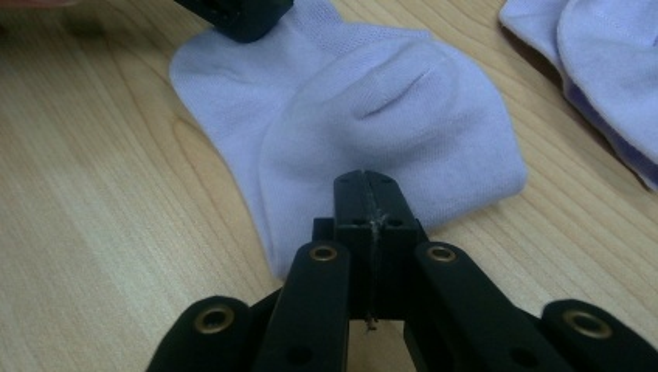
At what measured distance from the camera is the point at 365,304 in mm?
78

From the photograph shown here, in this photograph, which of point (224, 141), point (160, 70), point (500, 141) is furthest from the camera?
point (160, 70)

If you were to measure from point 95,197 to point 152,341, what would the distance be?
0.171 feet

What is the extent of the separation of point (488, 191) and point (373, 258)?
0.039m

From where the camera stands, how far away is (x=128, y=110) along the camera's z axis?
0.413 ft

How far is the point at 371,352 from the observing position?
9.7cm

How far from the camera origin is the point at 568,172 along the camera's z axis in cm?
12.3

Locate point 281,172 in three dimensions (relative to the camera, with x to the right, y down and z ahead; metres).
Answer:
(-0.013, -0.004, 0.097)

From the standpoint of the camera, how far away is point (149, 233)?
0.110 m

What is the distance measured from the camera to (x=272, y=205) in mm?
97

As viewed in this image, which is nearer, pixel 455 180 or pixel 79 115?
pixel 455 180

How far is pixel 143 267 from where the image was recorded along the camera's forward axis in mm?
106

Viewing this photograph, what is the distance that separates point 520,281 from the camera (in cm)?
10.8

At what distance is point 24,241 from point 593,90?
198 millimetres

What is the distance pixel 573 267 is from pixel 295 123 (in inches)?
4.02

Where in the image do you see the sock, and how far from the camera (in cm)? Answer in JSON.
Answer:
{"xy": [373, 123], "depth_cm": 8.8}

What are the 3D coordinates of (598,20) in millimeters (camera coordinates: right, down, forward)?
(104, -64, 129)
